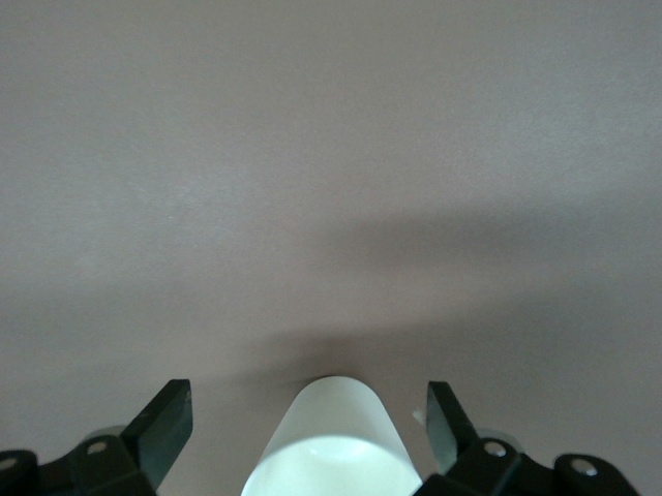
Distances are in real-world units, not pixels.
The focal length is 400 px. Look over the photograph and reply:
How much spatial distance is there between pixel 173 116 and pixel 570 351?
26.9 cm

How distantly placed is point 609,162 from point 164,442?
261 mm

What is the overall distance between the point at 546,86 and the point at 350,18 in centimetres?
11.7

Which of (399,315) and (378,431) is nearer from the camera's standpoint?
(378,431)

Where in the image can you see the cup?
(331,444)

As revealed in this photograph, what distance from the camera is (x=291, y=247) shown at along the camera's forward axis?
0.758 ft

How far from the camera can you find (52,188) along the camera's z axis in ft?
0.747

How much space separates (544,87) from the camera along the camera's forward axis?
0.225 m

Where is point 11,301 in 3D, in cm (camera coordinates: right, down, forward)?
(-18.9, 2.9, 23.3)

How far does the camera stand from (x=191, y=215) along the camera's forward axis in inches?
9.03

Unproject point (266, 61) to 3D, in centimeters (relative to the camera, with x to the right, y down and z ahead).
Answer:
(-3.8, -10.7, 22.3)

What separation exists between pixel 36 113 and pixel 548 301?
0.313 meters

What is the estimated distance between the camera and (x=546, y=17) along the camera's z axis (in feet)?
0.728

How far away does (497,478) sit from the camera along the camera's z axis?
94 millimetres

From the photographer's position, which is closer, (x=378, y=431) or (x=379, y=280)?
(x=378, y=431)

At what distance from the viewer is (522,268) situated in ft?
0.764

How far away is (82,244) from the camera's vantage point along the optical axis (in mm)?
230
